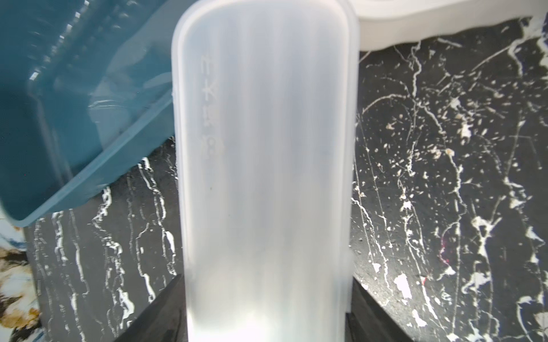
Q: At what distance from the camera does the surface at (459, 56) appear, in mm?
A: Approx. 150 mm
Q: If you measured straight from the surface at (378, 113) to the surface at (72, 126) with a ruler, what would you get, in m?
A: Approx. 0.407 m
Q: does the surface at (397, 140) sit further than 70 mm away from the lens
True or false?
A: True
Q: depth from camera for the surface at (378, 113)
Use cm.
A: Approx. 16.8 cm
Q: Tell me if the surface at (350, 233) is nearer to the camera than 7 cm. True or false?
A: False
